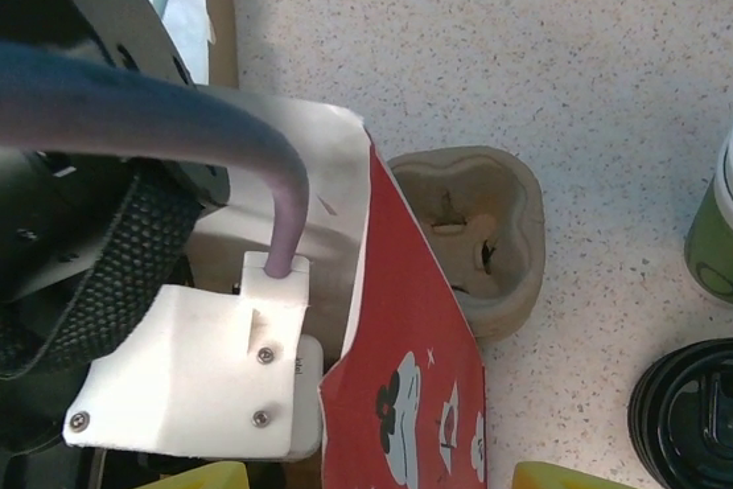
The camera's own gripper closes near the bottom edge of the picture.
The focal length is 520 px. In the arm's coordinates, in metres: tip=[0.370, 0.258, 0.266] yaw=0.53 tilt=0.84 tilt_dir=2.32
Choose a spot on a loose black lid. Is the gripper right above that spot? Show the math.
Loose black lid: pixel (720, 428)
Going straight down, the gripper lands at: (428, 485)
Gap right in the image ~ 0.129 m
Gap up in the image ~ 0.024 m
Image right, in the arm's axes = (cos(yaw), sin(yaw)) = (cos(0.53), sin(0.53)) = (0.863, 0.506)
Image up, in the arm's axes = (-sin(yaw), cos(yaw)) = (-0.506, 0.863)
Move = gap right * image right + gap up * image up = 0.129 * (0.863, 0.506) + 0.024 * (-0.506, 0.863) = (0.099, 0.086) m
New position = tip + move = (0.370, 0.258) + (0.099, 0.086) = (0.469, 0.344) m
Length of the move = sqrt(0.099**2 + 0.086**2) = 0.131 m
Lined up (within 0.02 m)? 0.131 >= 0.02, so no
